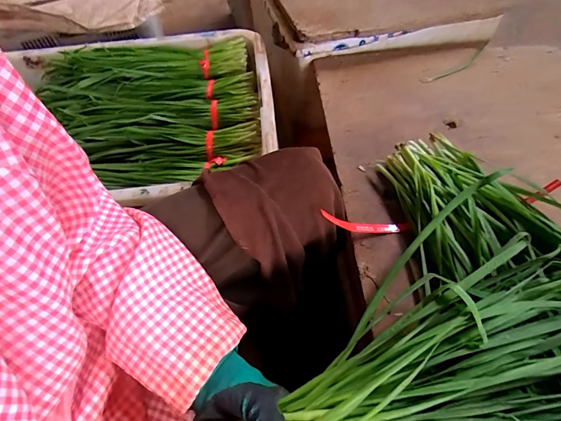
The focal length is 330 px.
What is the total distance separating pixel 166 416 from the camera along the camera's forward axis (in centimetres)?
37.8

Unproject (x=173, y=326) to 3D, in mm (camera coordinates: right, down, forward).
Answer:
(-101, 109, 315)

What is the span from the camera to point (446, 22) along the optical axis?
689 millimetres

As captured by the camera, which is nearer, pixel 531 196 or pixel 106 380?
pixel 106 380

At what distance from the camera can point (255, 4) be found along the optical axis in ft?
2.753

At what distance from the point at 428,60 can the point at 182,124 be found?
0.495 metres

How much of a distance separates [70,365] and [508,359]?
39.8 centimetres

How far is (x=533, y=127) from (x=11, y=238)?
0.686m

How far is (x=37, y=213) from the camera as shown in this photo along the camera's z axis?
0.225 meters

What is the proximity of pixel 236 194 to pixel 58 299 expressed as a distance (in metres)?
0.194

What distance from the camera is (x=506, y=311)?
0.335 metres

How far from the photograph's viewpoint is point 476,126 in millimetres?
551

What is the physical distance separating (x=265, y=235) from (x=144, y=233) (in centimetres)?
13.1

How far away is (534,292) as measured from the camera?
347 millimetres

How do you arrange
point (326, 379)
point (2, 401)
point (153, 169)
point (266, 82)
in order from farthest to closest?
point (266, 82), point (153, 169), point (326, 379), point (2, 401)

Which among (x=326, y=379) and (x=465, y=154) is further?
(x=465, y=154)

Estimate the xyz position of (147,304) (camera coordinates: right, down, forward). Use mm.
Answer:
(-125, 89, 316)

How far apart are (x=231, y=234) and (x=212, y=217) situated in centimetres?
2.9

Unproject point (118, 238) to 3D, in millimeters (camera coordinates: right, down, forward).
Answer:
(-159, 27, 328)

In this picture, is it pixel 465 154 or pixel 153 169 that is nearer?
pixel 465 154

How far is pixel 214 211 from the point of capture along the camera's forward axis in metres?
0.379

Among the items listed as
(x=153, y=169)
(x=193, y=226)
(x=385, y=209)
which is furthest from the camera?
(x=153, y=169)

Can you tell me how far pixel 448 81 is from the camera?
0.627m
